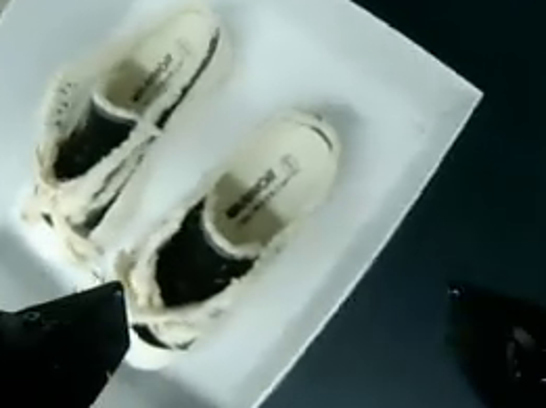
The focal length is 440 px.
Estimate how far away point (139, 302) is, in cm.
29.7
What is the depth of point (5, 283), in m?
0.360
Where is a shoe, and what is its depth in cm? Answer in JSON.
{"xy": [191, 270], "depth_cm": 30.6}
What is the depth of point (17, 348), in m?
0.059
